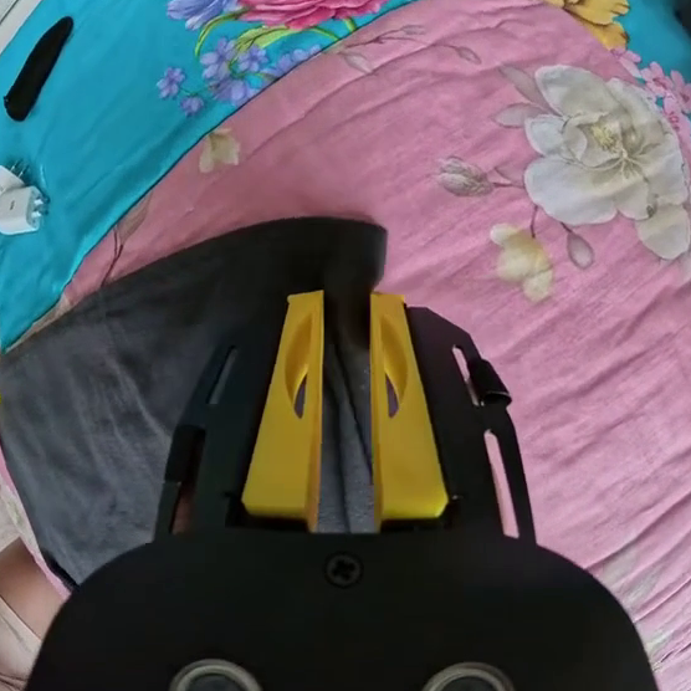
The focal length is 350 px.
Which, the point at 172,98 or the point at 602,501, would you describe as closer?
the point at 602,501

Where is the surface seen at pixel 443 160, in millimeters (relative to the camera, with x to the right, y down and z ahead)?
(51, -93, 158)

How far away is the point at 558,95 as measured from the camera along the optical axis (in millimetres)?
139

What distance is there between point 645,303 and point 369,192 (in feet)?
0.521

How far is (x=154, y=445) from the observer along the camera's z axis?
21.3cm

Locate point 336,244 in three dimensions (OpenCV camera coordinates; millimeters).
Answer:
(-5, -51, 171)

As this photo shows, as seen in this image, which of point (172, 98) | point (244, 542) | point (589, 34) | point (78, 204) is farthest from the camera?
point (78, 204)

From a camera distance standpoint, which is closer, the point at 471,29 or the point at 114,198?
the point at 471,29

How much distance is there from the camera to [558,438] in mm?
157

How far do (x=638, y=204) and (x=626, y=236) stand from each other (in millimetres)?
21

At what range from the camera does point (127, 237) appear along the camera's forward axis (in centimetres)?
21.0

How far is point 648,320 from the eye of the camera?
142 millimetres

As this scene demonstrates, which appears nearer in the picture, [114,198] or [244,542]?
[244,542]

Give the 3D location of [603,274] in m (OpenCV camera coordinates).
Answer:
(0.130, -0.032, 0.146)

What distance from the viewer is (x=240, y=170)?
7.28 inches

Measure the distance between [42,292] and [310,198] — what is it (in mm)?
278

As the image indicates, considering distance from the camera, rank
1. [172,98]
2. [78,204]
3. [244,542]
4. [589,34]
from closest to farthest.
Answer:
[244,542]
[589,34]
[172,98]
[78,204]

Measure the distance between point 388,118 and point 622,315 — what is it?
0.162 m

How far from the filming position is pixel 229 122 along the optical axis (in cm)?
18.6

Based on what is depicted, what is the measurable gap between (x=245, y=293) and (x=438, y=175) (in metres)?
0.121

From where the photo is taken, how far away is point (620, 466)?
5.93 inches

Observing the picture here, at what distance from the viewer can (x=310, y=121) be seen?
0.566 ft

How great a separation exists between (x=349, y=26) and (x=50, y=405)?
1.256 ft
